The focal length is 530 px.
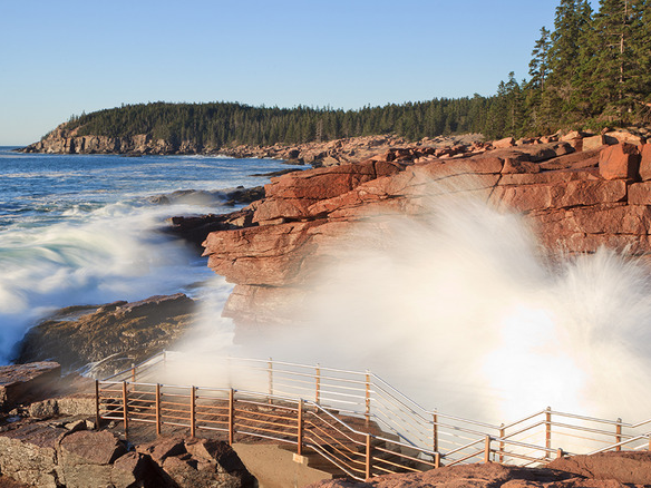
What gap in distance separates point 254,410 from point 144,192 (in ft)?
204

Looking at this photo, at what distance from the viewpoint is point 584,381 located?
13228 millimetres

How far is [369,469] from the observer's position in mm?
9241

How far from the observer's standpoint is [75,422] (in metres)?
11.7

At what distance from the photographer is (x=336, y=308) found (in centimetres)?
1743

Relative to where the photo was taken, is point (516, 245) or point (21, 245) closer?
point (516, 245)

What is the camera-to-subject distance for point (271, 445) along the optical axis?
10.4 meters

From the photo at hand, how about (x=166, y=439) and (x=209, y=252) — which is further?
(x=209, y=252)

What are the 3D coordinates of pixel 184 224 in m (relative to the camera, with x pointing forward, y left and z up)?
(37.52, 10.04, 1.39)

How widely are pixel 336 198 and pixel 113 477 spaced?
404 inches

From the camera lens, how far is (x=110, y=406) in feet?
40.9

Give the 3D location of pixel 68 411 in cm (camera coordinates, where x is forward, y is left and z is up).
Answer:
(1265, 619, -404)

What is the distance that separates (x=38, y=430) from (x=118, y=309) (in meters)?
10.0

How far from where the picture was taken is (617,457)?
6.41 meters

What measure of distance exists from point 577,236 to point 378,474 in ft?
29.3

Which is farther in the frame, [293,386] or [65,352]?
[65,352]

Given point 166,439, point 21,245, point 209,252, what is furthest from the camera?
point 21,245

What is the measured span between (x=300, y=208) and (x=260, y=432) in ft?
26.6

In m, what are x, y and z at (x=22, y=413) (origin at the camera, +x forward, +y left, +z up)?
(12.77, 7.37, -4.14)

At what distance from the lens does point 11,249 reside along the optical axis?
33724 millimetres

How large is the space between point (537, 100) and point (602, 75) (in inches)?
894

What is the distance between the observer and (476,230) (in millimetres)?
15758

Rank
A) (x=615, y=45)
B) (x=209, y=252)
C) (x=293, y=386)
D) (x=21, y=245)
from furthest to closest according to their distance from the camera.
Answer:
(x=615, y=45), (x=21, y=245), (x=209, y=252), (x=293, y=386)
